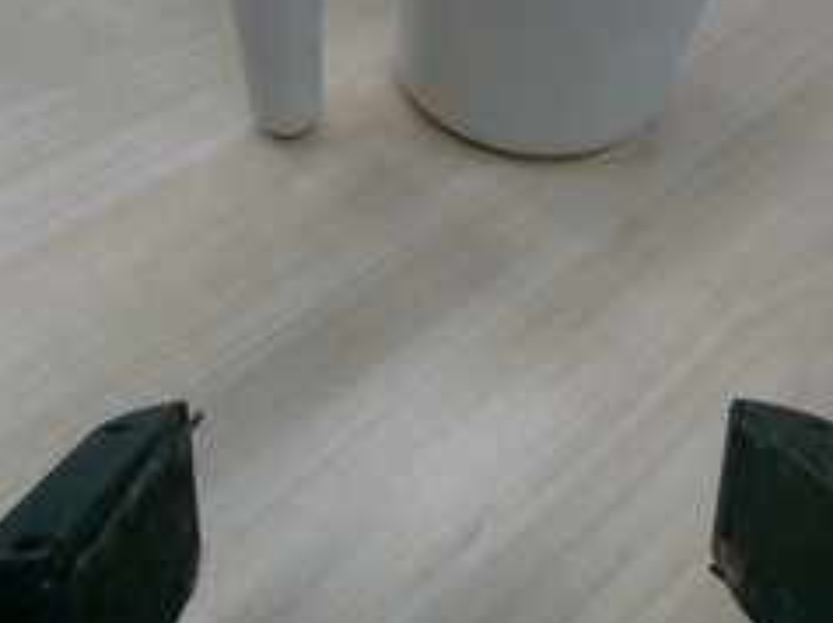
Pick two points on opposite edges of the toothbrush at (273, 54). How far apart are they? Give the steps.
Real size ≈ 1.7 cm
Opposite edges: (243, 54), (320, 54)
Size in the image = 320 - 243 = 77 px
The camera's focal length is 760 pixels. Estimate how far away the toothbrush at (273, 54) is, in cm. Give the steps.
Distance from the camera = focal length × real size / size in the image = 760 × 1.7 / 77 = 16.8 cm
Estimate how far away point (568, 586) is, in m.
0.129
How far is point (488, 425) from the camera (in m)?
0.145
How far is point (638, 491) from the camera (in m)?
0.139
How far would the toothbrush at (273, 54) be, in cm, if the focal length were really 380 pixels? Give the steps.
Distance from the camera = focal length × real size / size in the image = 380 × 1.7 / 77 = 8.4 cm
